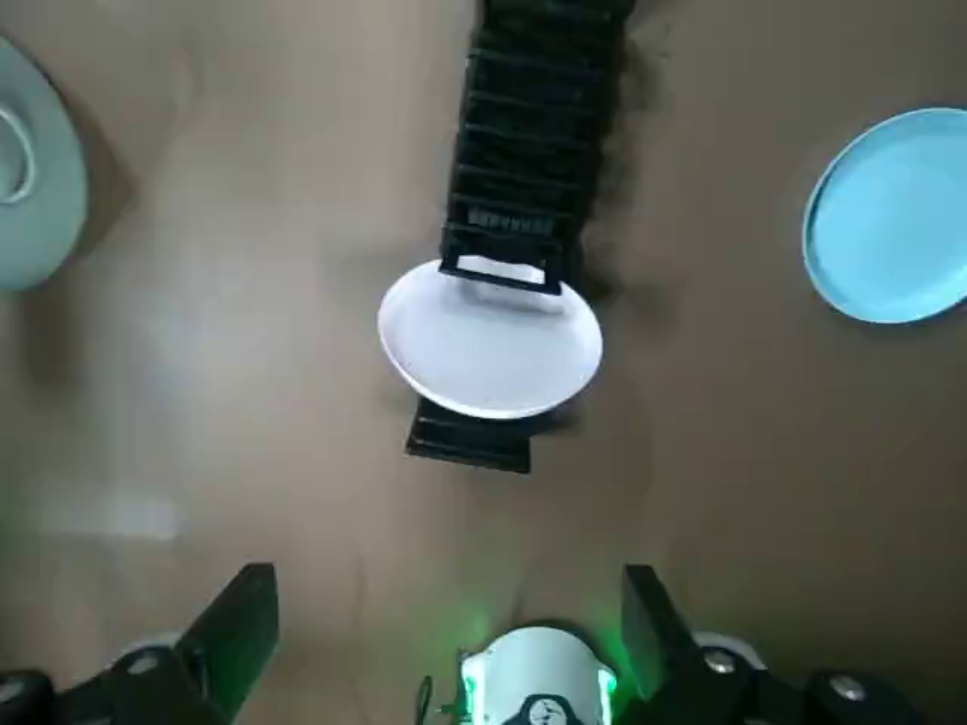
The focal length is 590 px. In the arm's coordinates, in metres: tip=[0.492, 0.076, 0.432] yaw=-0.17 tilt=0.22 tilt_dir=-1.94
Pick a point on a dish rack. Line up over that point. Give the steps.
Dish rack: at (541, 59)
Where the gripper would land: (495, 283)
Error right in the picture ≈ 0.037 m
Error up in the picture ≈ 0.184 m
Picture right, in the arm's axes = (cos(yaw), sin(yaw)) = (cos(-0.17), sin(-0.17)) = (0.986, -0.169)
Picture up, in the arm's axes = (-sin(yaw), cos(yaw)) = (0.169, 0.986)
Move = error right × picture right + error up × picture up = 0.037 × (0.986, -0.169) + 0.184 × (0.169, 0.986) = (0.068, 0.175) m
New position = tip + move = (0.492, 0.076) + (0.068, 0.175) = (0.560, 0.251) m
Distance to move = √(0.068² + 0.175²) = 0.188 m
Lined up before the move (within 0.02 m)? 0.188 ≥ 0.02, so no
